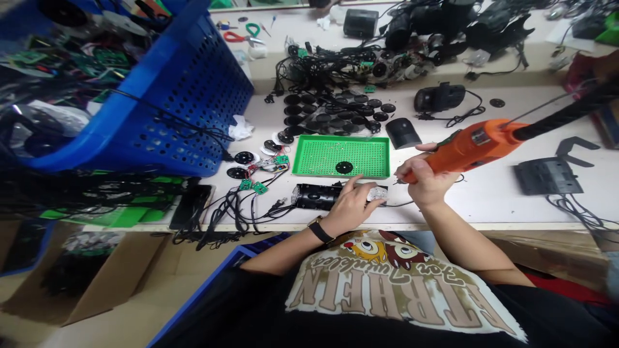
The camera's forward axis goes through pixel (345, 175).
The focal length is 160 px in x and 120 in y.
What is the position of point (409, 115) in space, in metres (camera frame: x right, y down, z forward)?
(0.197, -0.244, 0.478)

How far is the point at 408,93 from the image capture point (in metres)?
0.503

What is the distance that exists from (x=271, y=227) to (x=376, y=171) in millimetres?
320

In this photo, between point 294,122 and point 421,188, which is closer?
point 421,188

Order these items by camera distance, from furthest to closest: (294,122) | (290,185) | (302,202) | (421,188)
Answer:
(294,122) > (290,185) > (302,202) > (421,188)

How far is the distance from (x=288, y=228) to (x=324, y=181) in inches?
6.78

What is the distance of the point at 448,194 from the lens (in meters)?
0.404

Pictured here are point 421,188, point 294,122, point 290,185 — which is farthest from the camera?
point 294,122

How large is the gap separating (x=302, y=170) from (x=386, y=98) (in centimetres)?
40.9

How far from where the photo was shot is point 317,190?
396 mm

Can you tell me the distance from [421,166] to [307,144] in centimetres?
33.9

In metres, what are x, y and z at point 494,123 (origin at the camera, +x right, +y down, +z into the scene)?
(0.114, -0.053, 0.119)

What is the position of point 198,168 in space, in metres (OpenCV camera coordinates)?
(-0.357, -0.022, 0.378)

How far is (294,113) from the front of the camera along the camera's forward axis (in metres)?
0.488

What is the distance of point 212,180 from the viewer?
1.406 feet

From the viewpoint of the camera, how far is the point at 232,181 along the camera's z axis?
43.1cm

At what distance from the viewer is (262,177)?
43.1 cm

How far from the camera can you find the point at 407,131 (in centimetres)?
42.2

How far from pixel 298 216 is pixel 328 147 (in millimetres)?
257

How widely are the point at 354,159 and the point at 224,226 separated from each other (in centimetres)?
39.6

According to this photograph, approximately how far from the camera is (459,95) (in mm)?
421

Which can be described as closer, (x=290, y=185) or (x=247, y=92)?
(x=290, y=185)
